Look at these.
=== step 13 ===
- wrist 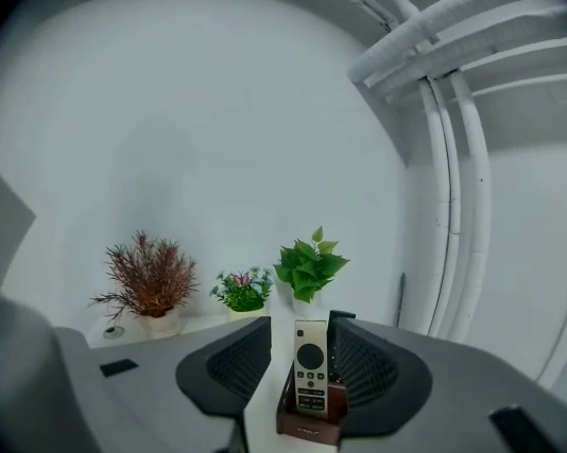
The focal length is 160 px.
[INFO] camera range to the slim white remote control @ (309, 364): 158 millimetres.
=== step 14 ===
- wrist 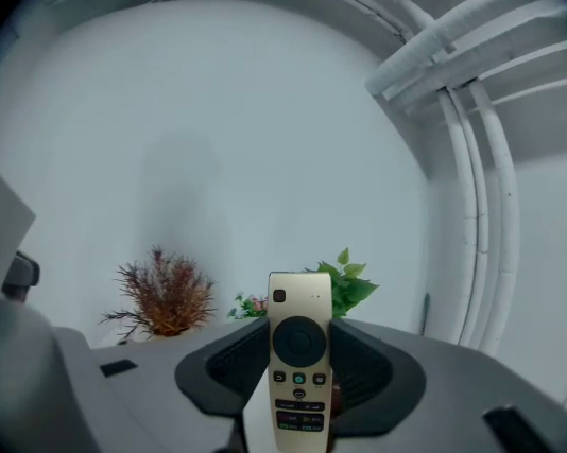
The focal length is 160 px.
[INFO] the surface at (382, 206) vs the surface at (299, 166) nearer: The surface at (299, 166).
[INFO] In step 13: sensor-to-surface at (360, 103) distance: 767 millimetres.
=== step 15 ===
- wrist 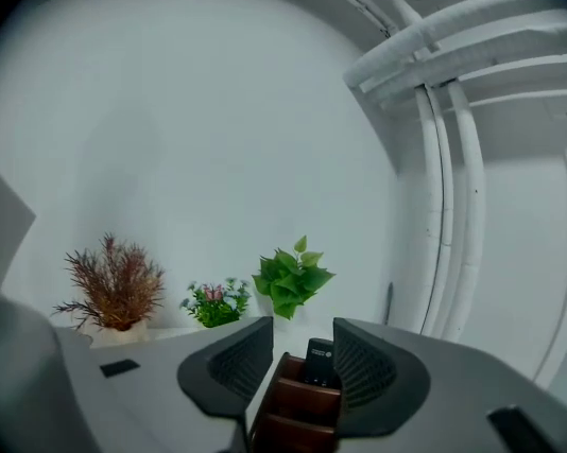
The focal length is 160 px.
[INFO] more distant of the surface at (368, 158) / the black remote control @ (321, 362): The surface at (368, 158).
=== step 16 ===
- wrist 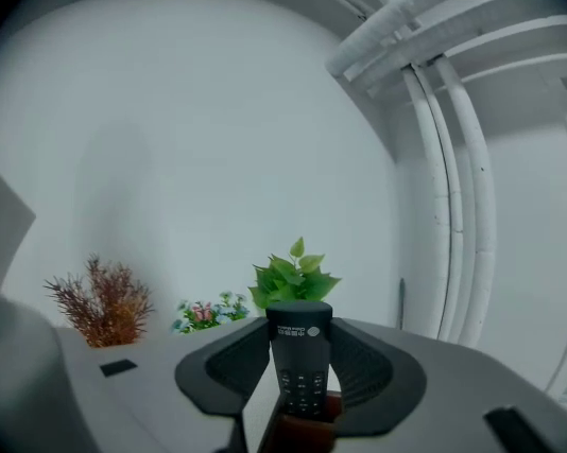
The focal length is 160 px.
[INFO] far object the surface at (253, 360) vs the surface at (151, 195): The surface at (151, 195).
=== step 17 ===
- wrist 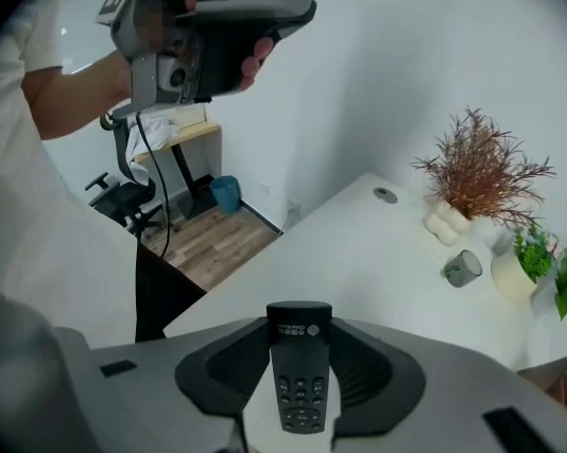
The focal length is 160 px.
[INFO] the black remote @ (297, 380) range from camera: 87 millimetres.
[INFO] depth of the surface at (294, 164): 762 millimetres.
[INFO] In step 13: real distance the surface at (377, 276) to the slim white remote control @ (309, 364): 825 millimetres.
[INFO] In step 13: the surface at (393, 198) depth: 854 millimetres.
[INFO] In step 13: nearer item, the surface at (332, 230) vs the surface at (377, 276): The surface at (332, 230).
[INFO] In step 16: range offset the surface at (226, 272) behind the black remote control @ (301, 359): 347 millimetres.
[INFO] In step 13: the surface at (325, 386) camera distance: 139 millimetres.
